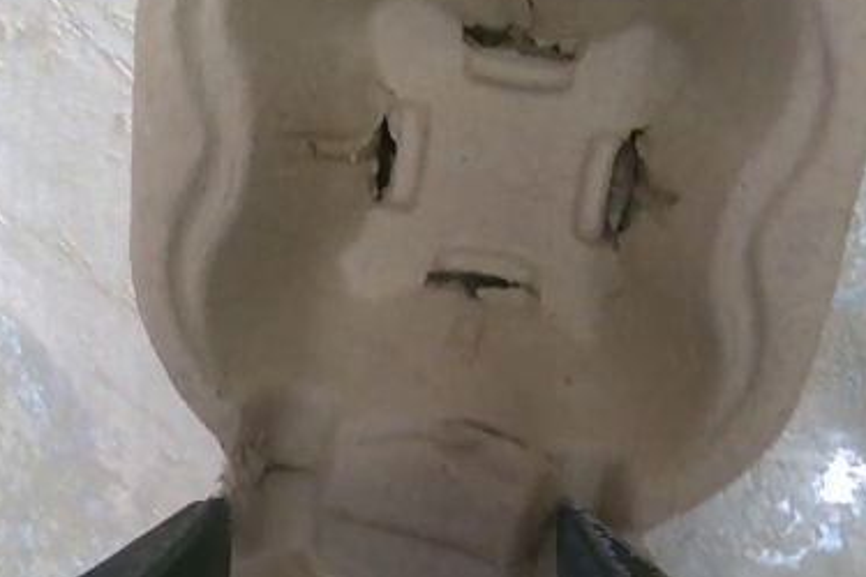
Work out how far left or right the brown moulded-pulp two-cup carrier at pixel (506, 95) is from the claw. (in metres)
My estimate is 0.020 metres to the right.

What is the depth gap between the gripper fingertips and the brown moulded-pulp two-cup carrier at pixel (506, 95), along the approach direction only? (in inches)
About 2.6 inches along the axis.

